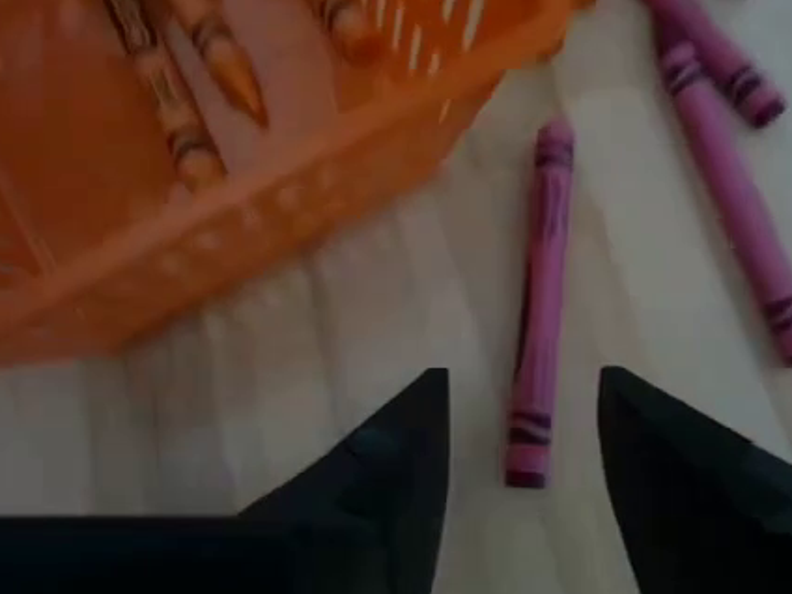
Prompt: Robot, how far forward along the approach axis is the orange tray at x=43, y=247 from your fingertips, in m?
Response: 0.027

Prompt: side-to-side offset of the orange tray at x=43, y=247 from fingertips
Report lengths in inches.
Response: left 4.0

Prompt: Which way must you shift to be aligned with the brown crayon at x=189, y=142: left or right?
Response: left

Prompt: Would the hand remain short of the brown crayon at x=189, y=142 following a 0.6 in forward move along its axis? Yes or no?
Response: Yes

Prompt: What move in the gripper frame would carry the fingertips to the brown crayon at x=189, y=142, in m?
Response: left 0.070 / up 0.040 / forward 0.035

